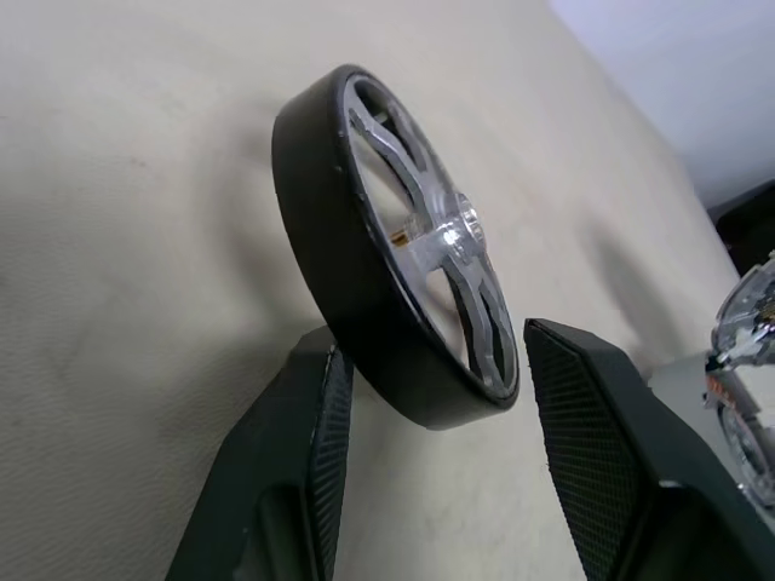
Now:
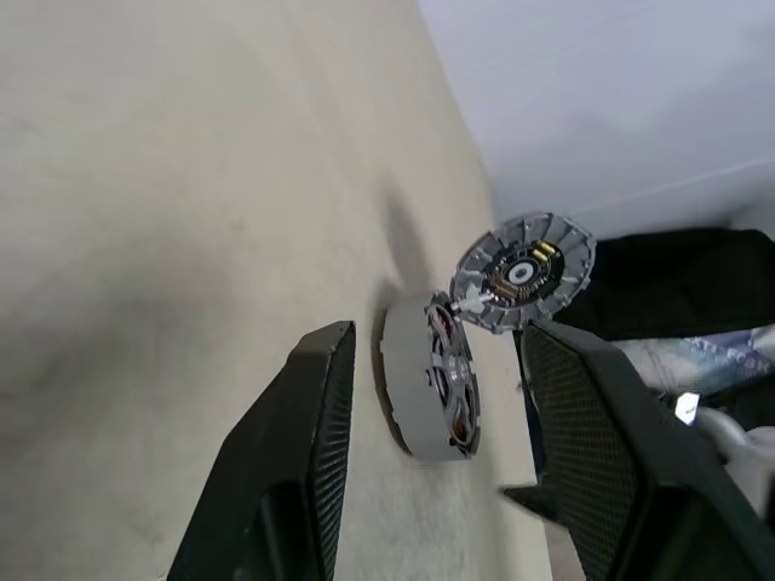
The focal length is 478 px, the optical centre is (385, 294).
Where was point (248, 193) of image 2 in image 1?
hidden
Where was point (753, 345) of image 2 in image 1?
out of view
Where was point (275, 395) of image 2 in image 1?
on the gripper
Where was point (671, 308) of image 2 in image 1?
out of view
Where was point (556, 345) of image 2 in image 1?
on the gripper
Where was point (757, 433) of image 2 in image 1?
out of view
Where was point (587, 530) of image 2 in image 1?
on the gripper
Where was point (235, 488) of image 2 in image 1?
on the gripper
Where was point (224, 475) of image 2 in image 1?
on the gripper
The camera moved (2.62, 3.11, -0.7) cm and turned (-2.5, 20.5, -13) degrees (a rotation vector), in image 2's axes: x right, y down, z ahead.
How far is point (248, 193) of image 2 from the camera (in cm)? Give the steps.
Match in image 1: hidden, so can't triangulate
Estimated depth ~ 16.6 cm
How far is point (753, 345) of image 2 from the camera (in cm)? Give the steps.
Match in image 1: out of view, so can't triangulate
Estimated depth ~ 83.0 cm
